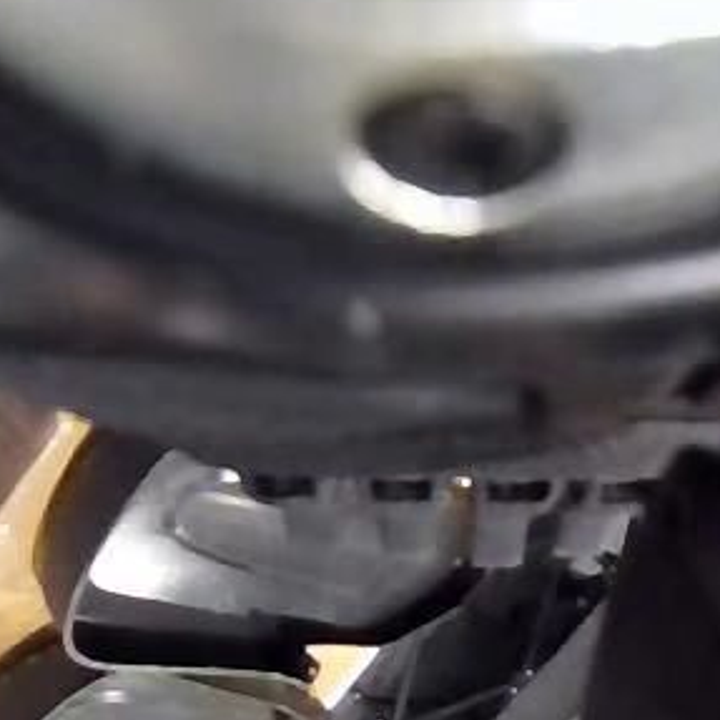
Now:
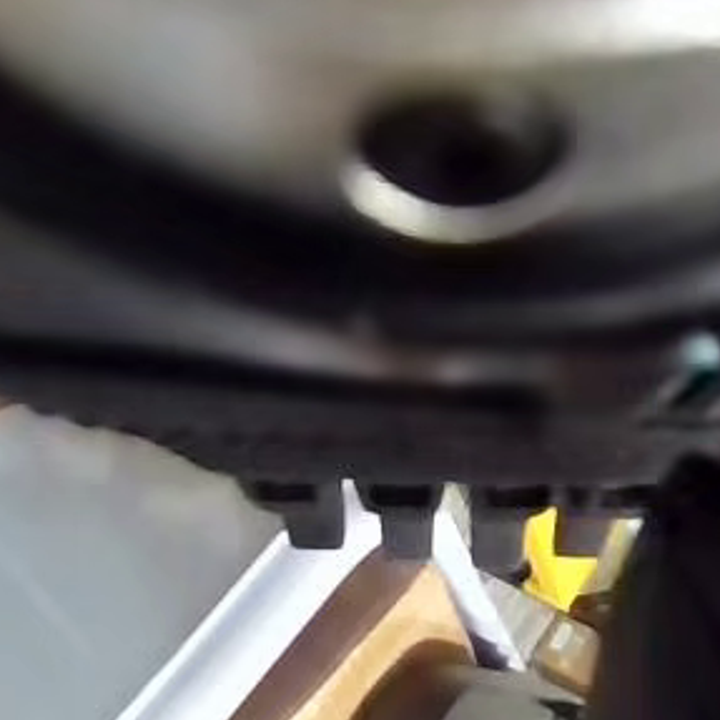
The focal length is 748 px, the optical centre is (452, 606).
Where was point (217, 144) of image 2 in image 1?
moved
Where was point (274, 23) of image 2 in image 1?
moved
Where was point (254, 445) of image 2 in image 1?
on the gripper
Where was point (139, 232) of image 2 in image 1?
moved
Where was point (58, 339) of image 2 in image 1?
on the gripper
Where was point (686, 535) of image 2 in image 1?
on the gripper
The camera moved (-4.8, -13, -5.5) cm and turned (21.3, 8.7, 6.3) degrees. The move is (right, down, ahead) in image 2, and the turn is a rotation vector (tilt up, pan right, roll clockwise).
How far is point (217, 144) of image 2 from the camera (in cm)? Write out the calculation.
Match in image 1: it moved, so can't triangulate
Depth by eye ≈ 4.5 cm
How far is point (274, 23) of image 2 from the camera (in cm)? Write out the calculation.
Match in image 1: it moved, so can't triangulate
Depth by eye ≈ 4.0 cm
